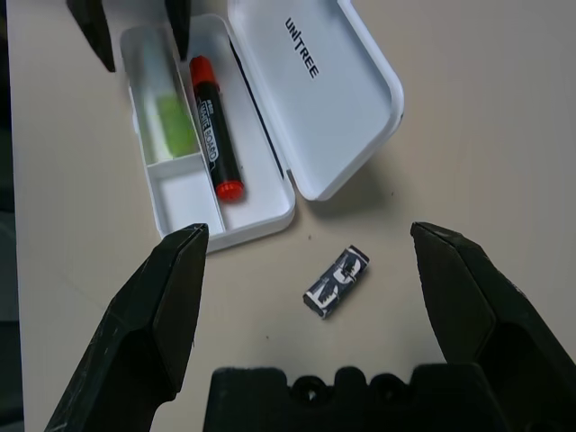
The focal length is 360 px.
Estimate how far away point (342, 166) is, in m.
0.192
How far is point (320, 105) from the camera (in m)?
0.208
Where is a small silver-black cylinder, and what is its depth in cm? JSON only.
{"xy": [336, 280], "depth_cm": 20.1}
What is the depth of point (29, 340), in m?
0.188
